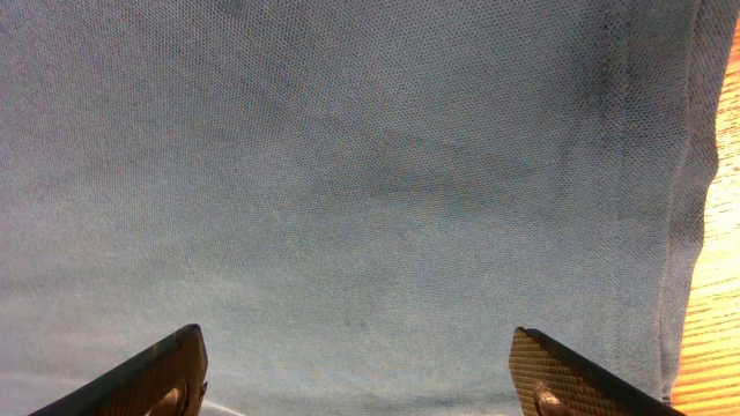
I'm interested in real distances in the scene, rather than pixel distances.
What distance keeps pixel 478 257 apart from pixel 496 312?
32mm

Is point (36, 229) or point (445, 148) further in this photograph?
point (36, 229)

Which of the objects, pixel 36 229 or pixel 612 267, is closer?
pixel 612 267

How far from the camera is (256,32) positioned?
4.83 inches

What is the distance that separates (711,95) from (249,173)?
0.158 m

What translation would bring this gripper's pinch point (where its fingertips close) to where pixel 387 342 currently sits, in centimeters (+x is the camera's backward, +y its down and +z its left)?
(-9.0, 3.2, -1.1)

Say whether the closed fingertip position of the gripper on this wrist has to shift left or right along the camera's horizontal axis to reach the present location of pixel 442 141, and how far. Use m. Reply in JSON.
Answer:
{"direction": "right", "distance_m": 0.027}

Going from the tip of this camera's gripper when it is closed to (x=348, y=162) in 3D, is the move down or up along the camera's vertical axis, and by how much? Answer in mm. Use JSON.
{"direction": "up", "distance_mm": 51}

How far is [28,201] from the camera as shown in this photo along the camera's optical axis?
0.559ft

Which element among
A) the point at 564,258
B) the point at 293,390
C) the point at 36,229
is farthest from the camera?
the point at 293,390

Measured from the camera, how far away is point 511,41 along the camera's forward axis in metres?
0.114

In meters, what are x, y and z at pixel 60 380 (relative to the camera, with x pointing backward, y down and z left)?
(-0.242, 0.113, 0.199)

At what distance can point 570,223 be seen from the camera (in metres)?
0.141

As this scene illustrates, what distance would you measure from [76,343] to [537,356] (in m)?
0.255

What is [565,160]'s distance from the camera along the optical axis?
13.0 cm

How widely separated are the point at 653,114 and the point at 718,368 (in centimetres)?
13.2

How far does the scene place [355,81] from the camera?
126mm

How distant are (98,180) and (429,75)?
144 mm

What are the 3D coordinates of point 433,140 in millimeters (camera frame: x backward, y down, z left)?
(-133, -23, -23)

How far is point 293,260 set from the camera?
167 millimetres

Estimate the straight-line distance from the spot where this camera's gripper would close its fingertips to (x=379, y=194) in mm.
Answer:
65

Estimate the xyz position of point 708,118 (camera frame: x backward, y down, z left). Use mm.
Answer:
(-118, -28, -108)

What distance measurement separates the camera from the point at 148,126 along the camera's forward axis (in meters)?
0.144

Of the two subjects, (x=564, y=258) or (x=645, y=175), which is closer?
(x=645, y=175)

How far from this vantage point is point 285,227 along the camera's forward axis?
15.9 centimetres

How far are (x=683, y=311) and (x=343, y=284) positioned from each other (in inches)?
5.62

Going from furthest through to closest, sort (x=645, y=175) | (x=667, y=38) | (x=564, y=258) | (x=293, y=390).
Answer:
1. (x=293, y=390)
2. (x=564, y=258)
3. (x=645, y=175)
4. (x=667, y=38)
